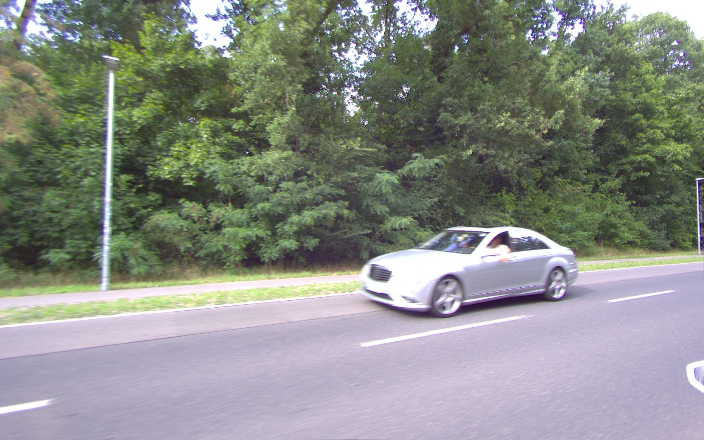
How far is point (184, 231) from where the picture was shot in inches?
505

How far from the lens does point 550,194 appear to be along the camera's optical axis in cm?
2439

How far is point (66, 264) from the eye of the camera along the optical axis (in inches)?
417

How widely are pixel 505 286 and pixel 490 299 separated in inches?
18.3

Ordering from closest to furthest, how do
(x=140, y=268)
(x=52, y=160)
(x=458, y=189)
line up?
(x=140, y=268) < (x=52, y=160) < (x=458, y=189)

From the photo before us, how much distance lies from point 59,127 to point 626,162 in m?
33.7

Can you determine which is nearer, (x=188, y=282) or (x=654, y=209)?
(x=188, y=282)

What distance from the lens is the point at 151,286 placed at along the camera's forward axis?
351 inches

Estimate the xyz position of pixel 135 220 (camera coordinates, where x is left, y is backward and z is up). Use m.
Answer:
(7.48, -12.32, 0.05)

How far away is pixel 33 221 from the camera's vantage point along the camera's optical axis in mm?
11134

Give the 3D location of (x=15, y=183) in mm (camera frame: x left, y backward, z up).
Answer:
(10310, -10963, 1139)

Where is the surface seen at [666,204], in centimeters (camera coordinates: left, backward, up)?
(-2333, -2703, 128)

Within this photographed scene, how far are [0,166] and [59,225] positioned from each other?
2702mm

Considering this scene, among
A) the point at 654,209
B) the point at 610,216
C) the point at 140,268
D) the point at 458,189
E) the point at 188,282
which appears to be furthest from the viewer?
the point at 654,209

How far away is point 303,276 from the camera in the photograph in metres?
11.0

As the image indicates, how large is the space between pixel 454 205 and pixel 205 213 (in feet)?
36.1

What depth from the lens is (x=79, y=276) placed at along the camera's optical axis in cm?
1042

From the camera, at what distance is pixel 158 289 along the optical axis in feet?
27.7

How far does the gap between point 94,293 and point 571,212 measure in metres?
27.8

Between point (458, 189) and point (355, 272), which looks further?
point (458, 189)

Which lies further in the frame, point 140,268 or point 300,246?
point 300,246

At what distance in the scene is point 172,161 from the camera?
12393 millimetres

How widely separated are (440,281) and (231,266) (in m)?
8.64
